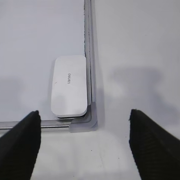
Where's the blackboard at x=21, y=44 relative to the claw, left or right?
left

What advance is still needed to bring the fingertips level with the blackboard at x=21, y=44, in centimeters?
34.7

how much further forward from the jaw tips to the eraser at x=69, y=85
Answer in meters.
0.191

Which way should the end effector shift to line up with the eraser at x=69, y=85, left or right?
left

